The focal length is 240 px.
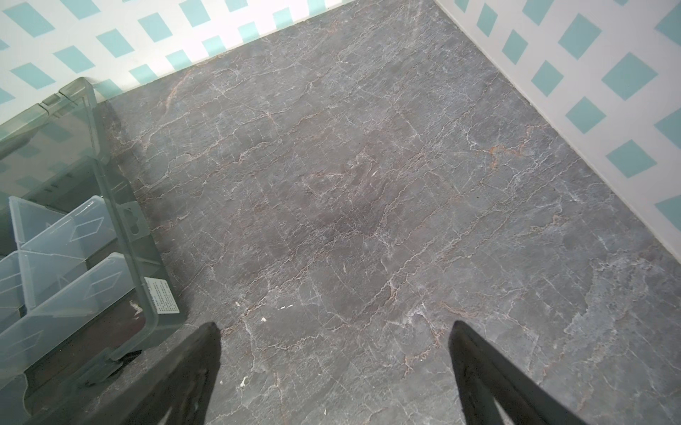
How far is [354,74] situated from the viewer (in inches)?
12.49

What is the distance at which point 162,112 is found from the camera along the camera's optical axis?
1.087ft

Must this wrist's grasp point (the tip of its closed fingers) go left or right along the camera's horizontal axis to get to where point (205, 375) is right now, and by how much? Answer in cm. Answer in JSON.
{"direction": "left", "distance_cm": 4.5}

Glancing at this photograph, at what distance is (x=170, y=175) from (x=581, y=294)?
42.8 cm

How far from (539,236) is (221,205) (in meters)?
0.319

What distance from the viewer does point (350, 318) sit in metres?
0.212

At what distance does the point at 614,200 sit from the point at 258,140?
370 millimetres

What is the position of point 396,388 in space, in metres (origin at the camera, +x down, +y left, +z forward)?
(0.138, -0.049, 0.190)

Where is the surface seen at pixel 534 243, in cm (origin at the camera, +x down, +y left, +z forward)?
(3.5, -18.2, 21.7)

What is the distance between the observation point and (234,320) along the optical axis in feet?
0.729

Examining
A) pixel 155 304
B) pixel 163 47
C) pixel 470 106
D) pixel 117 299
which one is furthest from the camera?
pixel 163 47

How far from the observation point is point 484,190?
0.241 meters

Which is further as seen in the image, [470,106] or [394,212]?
[470,106]

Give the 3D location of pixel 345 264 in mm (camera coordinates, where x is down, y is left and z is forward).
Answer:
(55, -10, 230)

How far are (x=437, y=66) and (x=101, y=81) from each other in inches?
19.59

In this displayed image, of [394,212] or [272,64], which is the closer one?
[394,212]

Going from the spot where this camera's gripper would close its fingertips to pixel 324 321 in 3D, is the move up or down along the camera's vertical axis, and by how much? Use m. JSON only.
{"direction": "down", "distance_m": 0.049}

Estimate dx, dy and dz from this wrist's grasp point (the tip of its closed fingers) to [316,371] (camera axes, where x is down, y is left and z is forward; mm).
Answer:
(82, 14, 106)

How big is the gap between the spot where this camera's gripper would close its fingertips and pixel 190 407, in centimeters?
5.0

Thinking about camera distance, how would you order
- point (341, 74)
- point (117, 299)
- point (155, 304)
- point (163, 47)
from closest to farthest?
point (155, 304), point (117, 299), point (341, 74), point (163, 47)

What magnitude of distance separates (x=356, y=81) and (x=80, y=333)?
0.393 meters

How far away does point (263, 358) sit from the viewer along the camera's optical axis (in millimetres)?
208

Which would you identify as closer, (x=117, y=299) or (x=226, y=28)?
(x=117, y=299)

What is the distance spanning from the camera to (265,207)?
0.261 meters

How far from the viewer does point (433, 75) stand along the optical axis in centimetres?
30.1

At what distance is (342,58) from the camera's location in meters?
0.331

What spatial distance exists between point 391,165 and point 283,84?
0.605 feet
